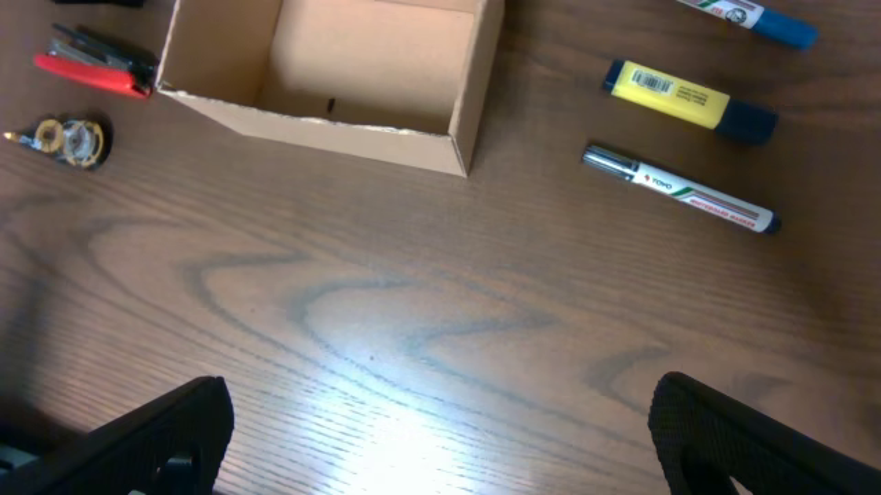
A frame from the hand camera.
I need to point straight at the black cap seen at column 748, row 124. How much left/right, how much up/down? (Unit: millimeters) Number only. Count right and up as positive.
(211, 21)
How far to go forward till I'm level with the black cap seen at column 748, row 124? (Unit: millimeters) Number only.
238
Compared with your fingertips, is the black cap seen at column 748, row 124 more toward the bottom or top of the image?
top
